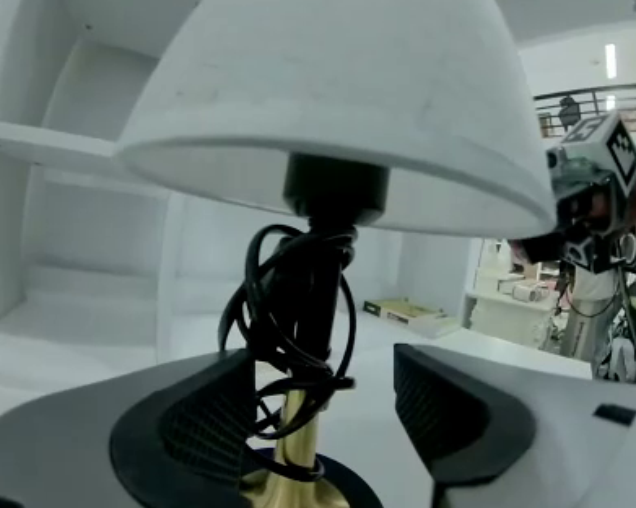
(1) Check which of pixel (x=391, y=277) and pixel (x=197, y=202) is farther from the camera.
A) pixel (x=197, y=202)
B) pixel (x=391, y=277)
Solution: B
(2) Estimate the camera's range to pixel (x=197, y=227).
A) 18.2 centimetres
B) 74.1 centimetres
C) 29.1 centimetres
D) 46.4 centimetres
Solution: D
(3) Find the real distance, not the image one, between pixel (x=378, y=253) and pixel (x=391, y=277).
A) 22.3 centimetres
B) 10.5 centimetres
Solution: B
